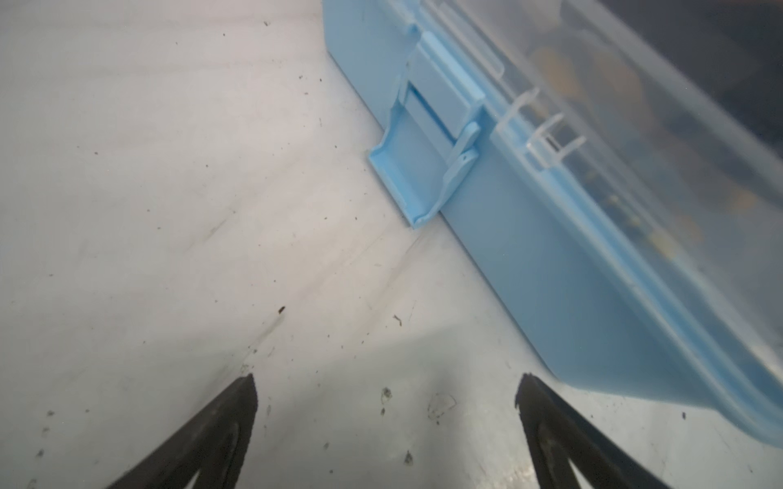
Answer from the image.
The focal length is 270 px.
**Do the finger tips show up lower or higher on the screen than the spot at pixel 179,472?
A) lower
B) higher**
B

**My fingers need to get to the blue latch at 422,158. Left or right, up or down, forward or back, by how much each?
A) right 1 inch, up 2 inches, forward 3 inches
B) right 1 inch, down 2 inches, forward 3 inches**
A

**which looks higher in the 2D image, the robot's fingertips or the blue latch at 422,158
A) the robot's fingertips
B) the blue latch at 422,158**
B

